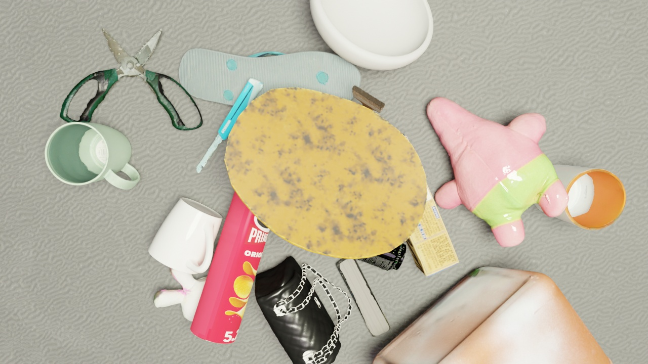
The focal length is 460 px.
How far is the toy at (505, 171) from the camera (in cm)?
66.3
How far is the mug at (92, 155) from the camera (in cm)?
65.4
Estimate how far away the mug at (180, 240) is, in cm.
66.9
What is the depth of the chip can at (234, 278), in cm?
67.5
